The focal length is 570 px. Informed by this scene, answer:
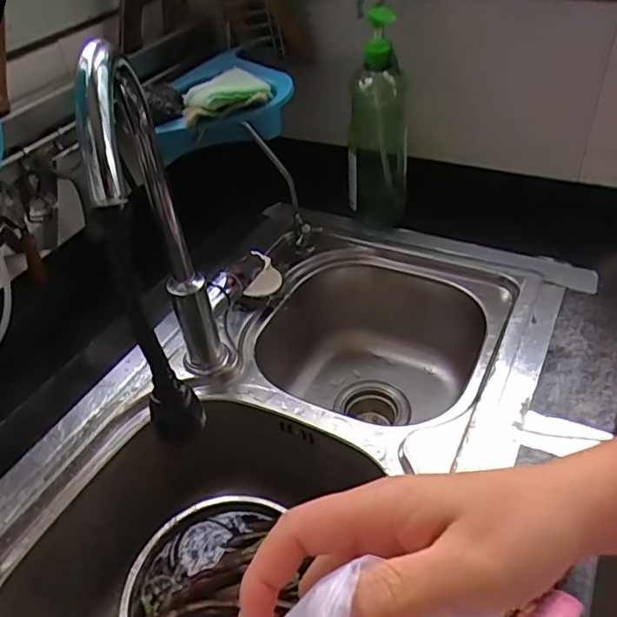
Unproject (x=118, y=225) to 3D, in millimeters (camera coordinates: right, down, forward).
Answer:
(-119, -52, 356)

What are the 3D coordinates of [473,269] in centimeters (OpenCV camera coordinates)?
(22.9, -5.4, 78.9)

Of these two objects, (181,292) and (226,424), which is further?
(226,424)

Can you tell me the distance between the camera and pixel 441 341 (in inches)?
33.14

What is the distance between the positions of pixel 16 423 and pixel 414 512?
556mm

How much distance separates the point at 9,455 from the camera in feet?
1.963

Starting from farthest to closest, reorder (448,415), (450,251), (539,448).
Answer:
(450,251) > (448,415) > (539,448)

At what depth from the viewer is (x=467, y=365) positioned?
0.828m

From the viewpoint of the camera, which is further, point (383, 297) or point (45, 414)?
point (383, 297)

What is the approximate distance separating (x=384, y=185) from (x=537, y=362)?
1.182 ft

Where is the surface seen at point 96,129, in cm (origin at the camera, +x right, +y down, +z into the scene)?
(-12.9, -10.8, 34.5)

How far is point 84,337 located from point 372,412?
43.7 centimetres

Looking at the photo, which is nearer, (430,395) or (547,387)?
(547,387)

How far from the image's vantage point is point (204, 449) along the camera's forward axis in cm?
68.7

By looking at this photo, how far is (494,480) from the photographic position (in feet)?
0.718

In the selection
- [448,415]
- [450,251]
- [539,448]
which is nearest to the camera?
[539,448]

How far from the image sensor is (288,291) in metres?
0.785

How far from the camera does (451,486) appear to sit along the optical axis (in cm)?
21.4

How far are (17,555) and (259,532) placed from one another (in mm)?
242

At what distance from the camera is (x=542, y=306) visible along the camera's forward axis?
0.713 metres

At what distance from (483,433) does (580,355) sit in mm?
166

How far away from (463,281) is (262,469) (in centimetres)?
37.1

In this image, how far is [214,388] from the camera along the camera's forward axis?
26.64 inches
